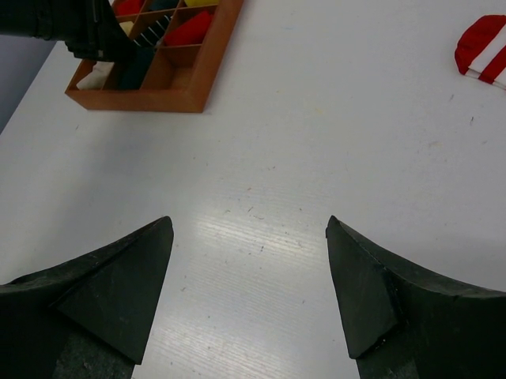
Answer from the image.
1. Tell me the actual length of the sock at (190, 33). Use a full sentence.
Measured along its longest side, the sock at (190, 33) is about 7.3 centimetres.
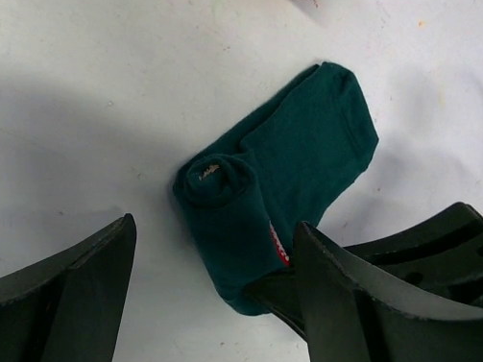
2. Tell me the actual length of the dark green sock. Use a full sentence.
Measured along its longest side, the dark green sock is about 13.6 centimetres.
